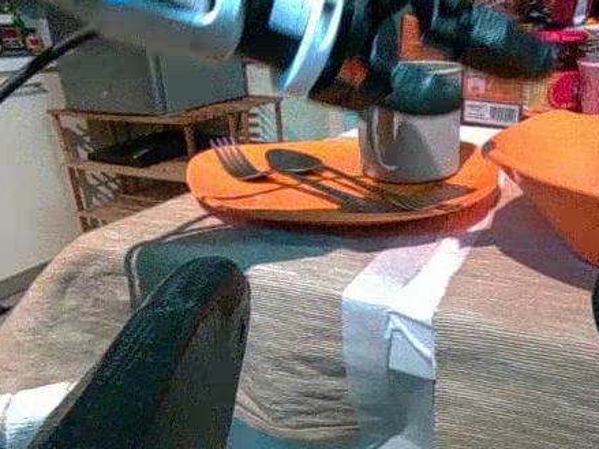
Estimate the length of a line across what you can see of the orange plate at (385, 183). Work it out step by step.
Real span ≈ 21.0 cm
Endpoints: (187, 180), (495, 185)
Span in pixels = √((495 - 187)² + (185 - 180)²) = 308 px
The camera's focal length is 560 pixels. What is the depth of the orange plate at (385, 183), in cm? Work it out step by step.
Distance from the camera = focal length × real span / span in pixels = 560 × 21.0 / 308 = 38.2 cm
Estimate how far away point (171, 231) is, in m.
0.33
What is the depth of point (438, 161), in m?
0.41
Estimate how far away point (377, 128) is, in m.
0.40
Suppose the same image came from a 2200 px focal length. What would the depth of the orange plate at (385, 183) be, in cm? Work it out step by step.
Distance from the camera = focal length × real span / span in pixels = 2200 × 21.0 / 308 = 150.0 cm
